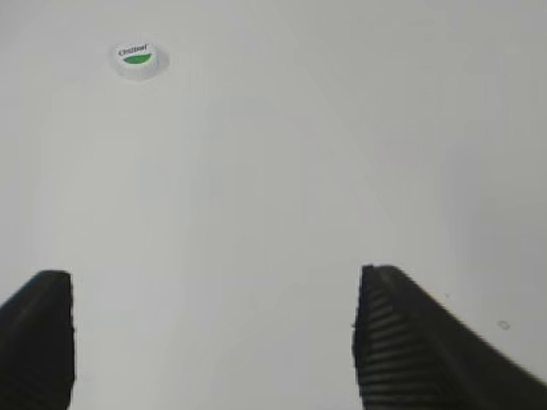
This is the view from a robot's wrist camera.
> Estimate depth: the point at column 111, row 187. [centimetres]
~41.6 centimetres
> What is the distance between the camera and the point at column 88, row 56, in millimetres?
~476 millimetres
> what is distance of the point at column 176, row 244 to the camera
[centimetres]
~39.9 centimetres
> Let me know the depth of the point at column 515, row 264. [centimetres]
~41.5 centimetres
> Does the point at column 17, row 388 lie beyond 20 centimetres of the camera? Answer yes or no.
no
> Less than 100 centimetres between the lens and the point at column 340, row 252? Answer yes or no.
yes
